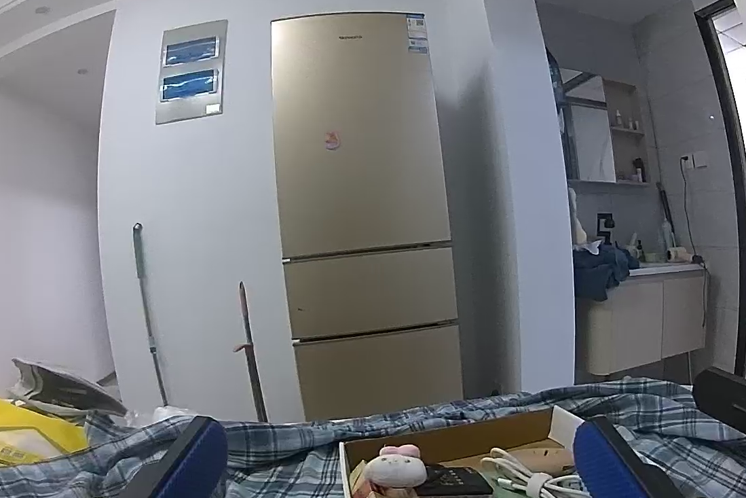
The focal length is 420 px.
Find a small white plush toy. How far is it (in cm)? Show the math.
Position in the image: (400, 467)
Edge pixels: (365, 469), (424, 465)
Apparent size = √((424 − 365)² + (469 − 465)²) = 59 px
Real size ≈ 4.2 cm
Distance = focal length × real size / apparent size = 420 × 4.2 / 59 = 29.9 cm
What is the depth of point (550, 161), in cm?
140.8
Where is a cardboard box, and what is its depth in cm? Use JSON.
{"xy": [456, 445], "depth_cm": 41.4}
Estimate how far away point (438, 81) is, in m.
1.754
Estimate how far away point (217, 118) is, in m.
1.579
